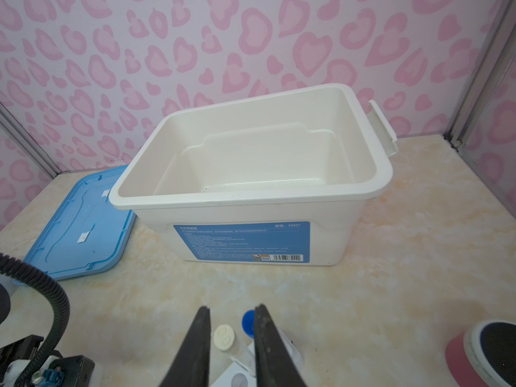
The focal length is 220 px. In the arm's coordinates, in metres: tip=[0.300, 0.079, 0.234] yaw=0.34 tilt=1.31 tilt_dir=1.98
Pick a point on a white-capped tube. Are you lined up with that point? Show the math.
White-capped tube: at (225, 338)
Spot straight below the gripper: below the image
Offset right in the image ≈ -0.018 m
Offset up in the image ≈ 0.012 m
Image right, in the arm's axes = (cos(yaw), sin(yaw)) = (cos(0.34), sin(0.34)) = (0.943, 0.333)
Image up, in the arm's axes = (-sin(yaw), cos(yaw)) = (-0.333, 0.943)
Move = offset right × image right + offset up × image up = -0.018 × (0.943, 0.333) + 0.012 × (-0.333, 0.943) = (-0.021, 0.005) m
Goal = tip + move = (0.300, 0.079) + (-0.021, 0.005) = (0.279, 0.084) m
Length of the move = √((-0.021)² + 0.005²) = 0.022 m
Lined up (within 0.02 m)? 0.022 ≥ 0.02, so no
